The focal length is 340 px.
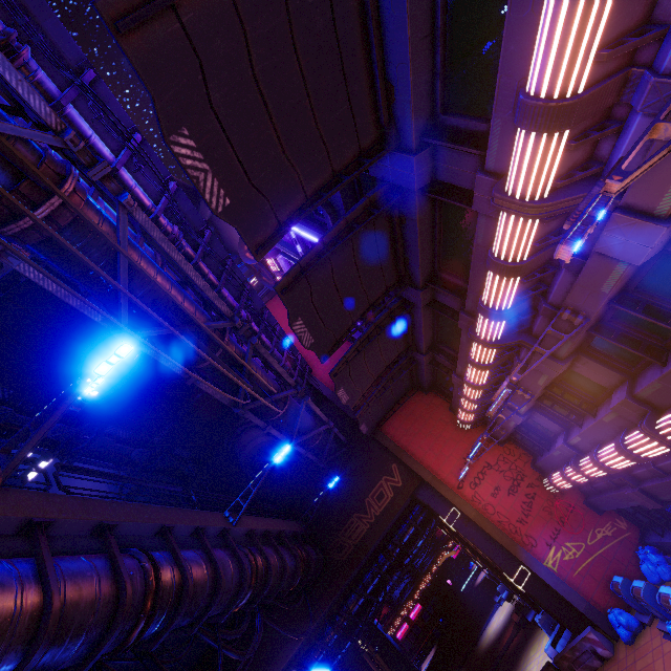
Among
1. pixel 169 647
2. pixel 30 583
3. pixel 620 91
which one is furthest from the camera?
pixel 169 647

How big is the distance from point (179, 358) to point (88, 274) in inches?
133

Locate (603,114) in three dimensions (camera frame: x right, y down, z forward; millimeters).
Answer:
(4026, -3317, 5043)

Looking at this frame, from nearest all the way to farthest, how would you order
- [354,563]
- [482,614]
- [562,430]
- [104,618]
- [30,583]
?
[30,583] → [104,618] → [562,430] → [354,563] → [482,614]

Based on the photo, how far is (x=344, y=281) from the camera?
384 inches

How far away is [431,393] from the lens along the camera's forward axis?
19969 millimetres

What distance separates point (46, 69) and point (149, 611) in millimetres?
12087

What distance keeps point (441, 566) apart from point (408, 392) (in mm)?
53965

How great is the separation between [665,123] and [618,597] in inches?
731

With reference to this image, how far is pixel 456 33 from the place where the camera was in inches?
233

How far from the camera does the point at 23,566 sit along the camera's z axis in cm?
545

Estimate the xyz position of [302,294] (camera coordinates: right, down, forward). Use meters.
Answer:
(-0.85, -1.06, 8.62)

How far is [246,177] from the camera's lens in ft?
19.6

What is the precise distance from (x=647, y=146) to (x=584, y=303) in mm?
3357

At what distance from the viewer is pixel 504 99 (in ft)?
18.0

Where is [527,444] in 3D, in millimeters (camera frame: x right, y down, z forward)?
(9820, 5539, 17125)

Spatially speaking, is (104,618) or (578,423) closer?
(104,618)

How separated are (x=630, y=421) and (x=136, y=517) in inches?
518

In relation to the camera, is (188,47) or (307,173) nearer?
(188,47)

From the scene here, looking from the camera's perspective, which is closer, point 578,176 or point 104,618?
point 578,176

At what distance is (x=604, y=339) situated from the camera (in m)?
7.94

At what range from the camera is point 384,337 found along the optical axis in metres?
13.7

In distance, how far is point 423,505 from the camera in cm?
2217
